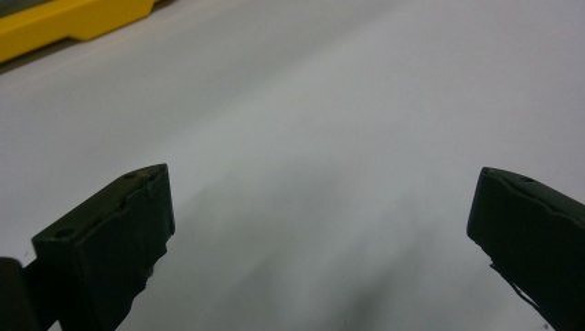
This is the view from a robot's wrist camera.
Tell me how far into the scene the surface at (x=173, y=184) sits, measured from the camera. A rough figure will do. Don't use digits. Fifteen centimetres
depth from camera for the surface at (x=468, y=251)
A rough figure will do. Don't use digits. Thirteen centimetres
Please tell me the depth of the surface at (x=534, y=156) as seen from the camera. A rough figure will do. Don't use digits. Sixteen centimetres
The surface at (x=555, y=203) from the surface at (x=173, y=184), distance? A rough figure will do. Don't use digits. Fourteen centimetres
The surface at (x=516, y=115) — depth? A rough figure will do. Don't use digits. Eighteen centimetres
